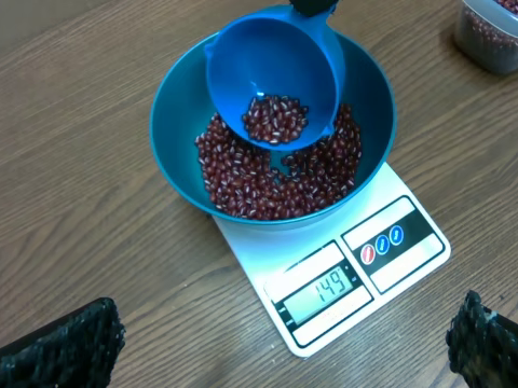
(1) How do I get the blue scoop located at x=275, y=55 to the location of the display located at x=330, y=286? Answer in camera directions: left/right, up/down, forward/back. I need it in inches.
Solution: 1.6in right; 6.0in down; 2.7in forward
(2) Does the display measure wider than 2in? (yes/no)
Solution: no
